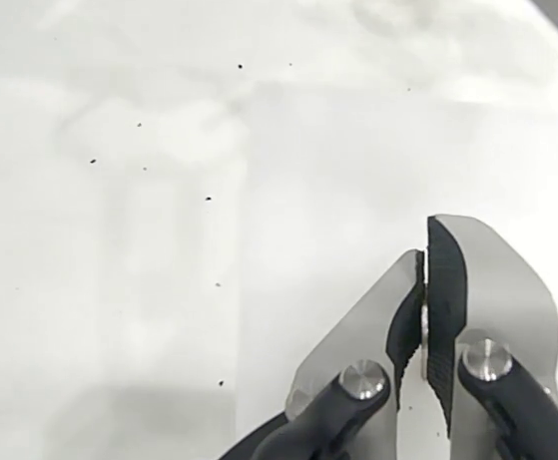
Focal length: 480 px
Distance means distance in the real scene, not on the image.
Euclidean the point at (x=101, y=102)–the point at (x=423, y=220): 13cm
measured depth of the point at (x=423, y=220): 18cm
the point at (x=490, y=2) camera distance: 21cm
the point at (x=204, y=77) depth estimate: 20cm
